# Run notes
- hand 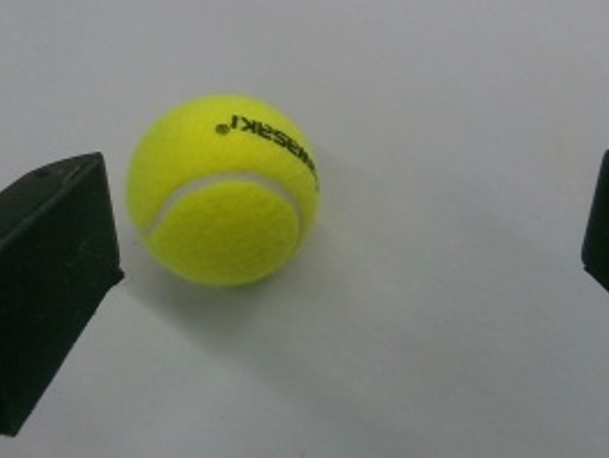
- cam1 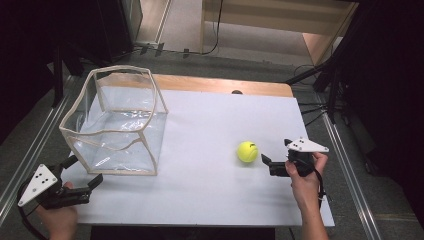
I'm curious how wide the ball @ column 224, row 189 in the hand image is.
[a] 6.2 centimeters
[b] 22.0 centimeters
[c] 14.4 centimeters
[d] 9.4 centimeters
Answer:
[a]
